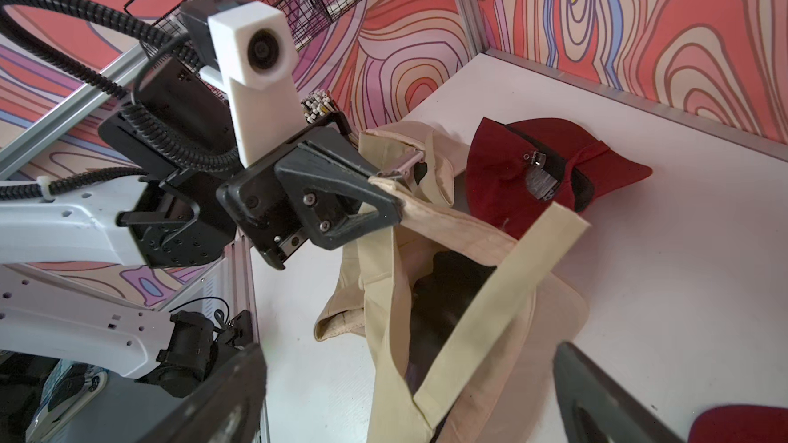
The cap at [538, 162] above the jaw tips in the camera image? Yes.
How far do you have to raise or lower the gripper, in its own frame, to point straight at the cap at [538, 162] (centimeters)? 7.5 centimeters down.
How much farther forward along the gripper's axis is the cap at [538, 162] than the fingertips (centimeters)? 34.6 centimeters.
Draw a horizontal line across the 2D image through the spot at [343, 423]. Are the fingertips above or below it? Above.
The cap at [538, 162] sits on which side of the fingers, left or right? Right.
